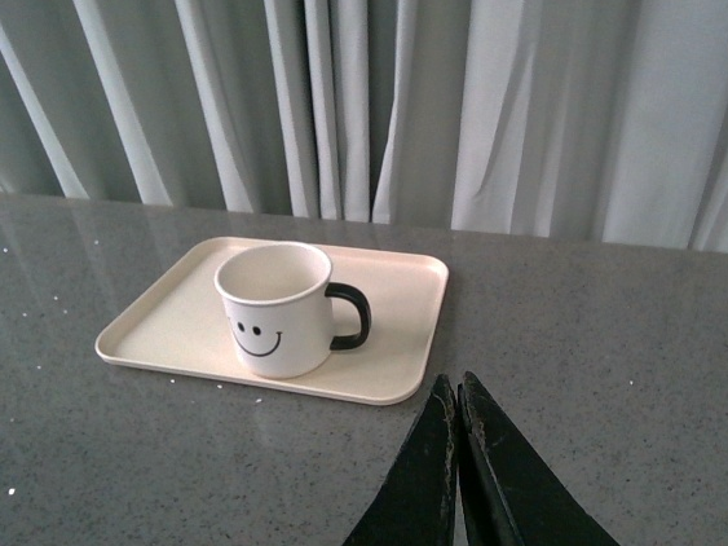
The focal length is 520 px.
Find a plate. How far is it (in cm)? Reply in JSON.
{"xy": [173, 330], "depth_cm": 49.7}
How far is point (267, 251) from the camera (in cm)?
45.9
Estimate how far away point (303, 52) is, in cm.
59.4
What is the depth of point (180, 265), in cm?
58.0
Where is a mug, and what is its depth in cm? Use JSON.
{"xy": [274, 340], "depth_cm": 40.9}
